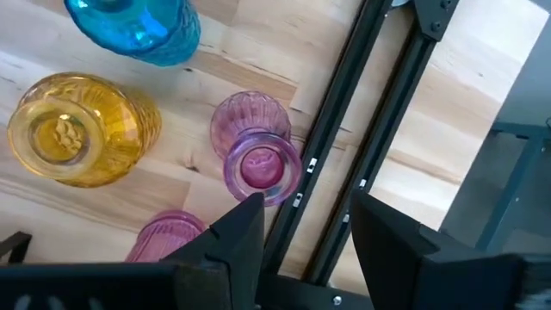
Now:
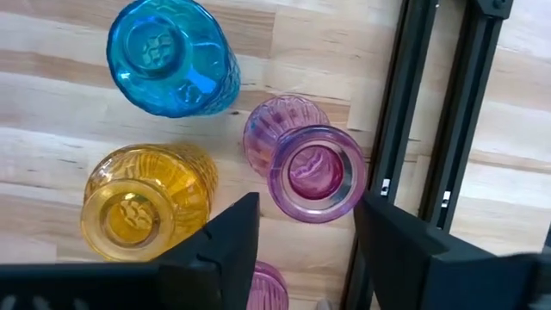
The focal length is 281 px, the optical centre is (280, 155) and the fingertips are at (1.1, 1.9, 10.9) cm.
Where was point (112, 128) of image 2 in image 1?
[60, 57]
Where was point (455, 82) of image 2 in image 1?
[390, 87]
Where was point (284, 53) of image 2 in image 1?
[245, 25]
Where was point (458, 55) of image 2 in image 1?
[397, 64]
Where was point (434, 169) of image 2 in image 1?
[357, 159]
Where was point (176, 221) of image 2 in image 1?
[105, 151]
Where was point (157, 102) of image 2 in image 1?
[104, 33]
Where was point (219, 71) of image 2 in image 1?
[171, 20]
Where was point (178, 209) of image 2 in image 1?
[110, 141]
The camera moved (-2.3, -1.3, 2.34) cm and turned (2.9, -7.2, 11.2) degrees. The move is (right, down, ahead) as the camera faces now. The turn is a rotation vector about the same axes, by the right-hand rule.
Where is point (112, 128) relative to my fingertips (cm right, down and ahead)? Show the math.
In image 1: (60, 57)
Lens distortion: small, but the parallax is too slight for a reliable depth
Estimated depth ≈ 23.0 cm
Right of the camera ≈ -14.0 cm
Down from the camera ≈ -2.2 cm
From the fingertips = (right, down, depth) - fingertips = (-14.0, -2.2, 23.0) - (1.1, 1.9, 10.9) = (-15.1, -4.1, 12.1) cm
Would the fingertips close on that exact spot? no
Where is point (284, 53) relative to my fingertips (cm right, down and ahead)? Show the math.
In image 1: (245, 25)
Lens distortion: small
With the camera's turn undone = (245, 25) rotated by (-2.9, 7.2, -11.2) degrees = (258, 49)
Parallax in x = 258 - 284 = -26 px
Pixels from centre = 258 - 280 = -22 px
Depth = (focal length × move right - pixels from centre × move ahead) / parallax = (281 × (-2.3) - (-22) × 2.34) / (-26) = (-646.3 - (-51.48)) / (-26) = -594.82 / (-26) = 22.9 cm
Right of the camera = (x - centre x) × depth / focal length = (284 - 280) × 22.9 / 281 = 0.3 cm
Down from the camera = (y - centre y) × depth / focal length = (53 - 155) × 22.9 / 281 = -8.3 cm
From the fingertips = (right, down, depth) - fingertips = (0.3, -8.3, 22.9) - (1.1, 1.9, 10.9) = (-0.8, -10.2, 12.0) cm
Would the fingertips close on that exact spot? no
